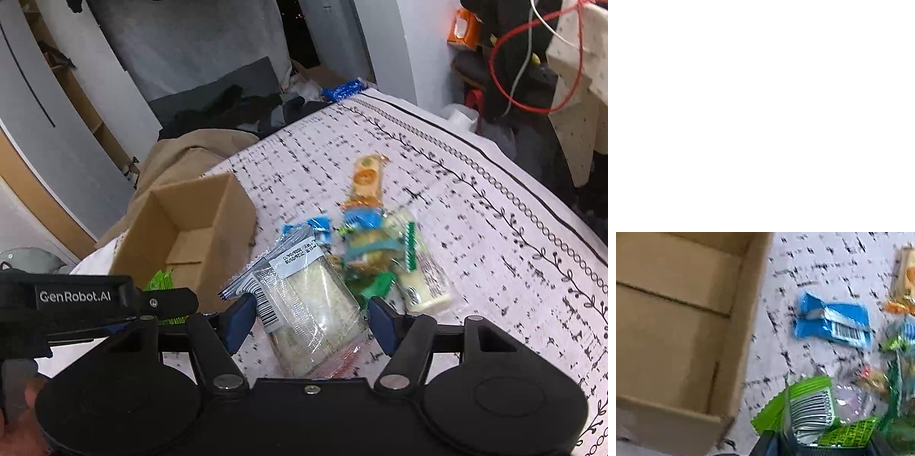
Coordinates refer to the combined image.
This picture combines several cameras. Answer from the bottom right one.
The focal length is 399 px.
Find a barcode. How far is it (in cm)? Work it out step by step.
Location: (848, 334)
Edge pixels: (831, 328), (864, 338)
Apparent size = sqrt((864 - 831)^2 + (338 - 328)^2) = 34 px
True size: about 2.9 cm
Distance from the camera = focal length * true size / apparent size = 399 * 2.9 / 34 = 34.0 cm
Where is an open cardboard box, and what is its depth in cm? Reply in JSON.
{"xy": [633, 304], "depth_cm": 28.1}
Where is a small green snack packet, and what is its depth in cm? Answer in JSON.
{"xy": [827, 443], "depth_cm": 13.0}
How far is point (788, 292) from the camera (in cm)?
34.6
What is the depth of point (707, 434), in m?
0.197
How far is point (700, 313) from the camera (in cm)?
30.1
